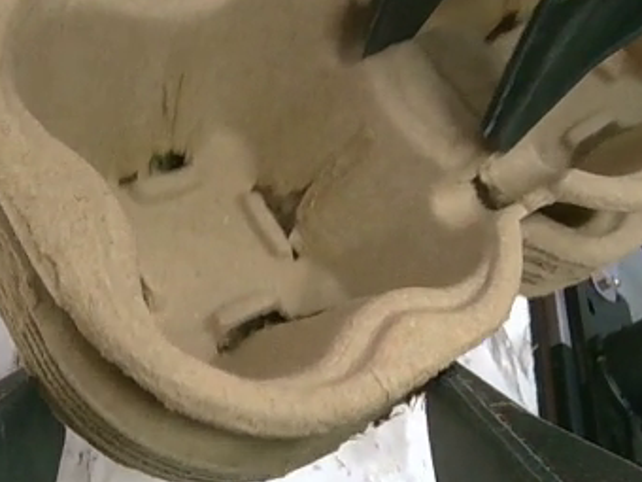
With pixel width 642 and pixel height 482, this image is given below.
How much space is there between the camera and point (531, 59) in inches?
5.99

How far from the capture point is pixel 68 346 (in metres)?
0.11

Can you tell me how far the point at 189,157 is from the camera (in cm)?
17.8

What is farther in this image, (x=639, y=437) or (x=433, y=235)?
(x=639, y=437)

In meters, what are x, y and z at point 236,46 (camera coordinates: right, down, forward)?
(-0.019, -0.043, 0.167)

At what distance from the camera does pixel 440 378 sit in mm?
139

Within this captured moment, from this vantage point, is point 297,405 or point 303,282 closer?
point 297,405

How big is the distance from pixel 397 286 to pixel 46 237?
0.08 m

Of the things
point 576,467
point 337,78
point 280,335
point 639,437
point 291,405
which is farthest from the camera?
point 639,437

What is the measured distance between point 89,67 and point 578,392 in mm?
402

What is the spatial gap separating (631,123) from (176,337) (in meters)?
0.14

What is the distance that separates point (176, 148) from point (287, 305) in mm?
45

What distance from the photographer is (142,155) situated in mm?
169

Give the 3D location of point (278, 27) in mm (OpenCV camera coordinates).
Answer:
(-10, -48, 171)

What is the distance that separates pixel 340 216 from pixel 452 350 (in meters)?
0.06

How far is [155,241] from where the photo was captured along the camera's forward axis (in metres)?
0.17

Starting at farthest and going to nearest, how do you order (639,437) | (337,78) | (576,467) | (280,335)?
(639,437) → (337,78) → (280,335) → (576,467)

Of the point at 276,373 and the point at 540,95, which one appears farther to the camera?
the point at 540,95

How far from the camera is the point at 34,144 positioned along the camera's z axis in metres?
0.11

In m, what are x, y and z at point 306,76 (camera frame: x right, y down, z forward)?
(-0.004, -0.038, 0.176)

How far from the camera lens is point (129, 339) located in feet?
0.35

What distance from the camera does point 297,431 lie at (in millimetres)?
112

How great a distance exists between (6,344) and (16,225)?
14.1 centimetres
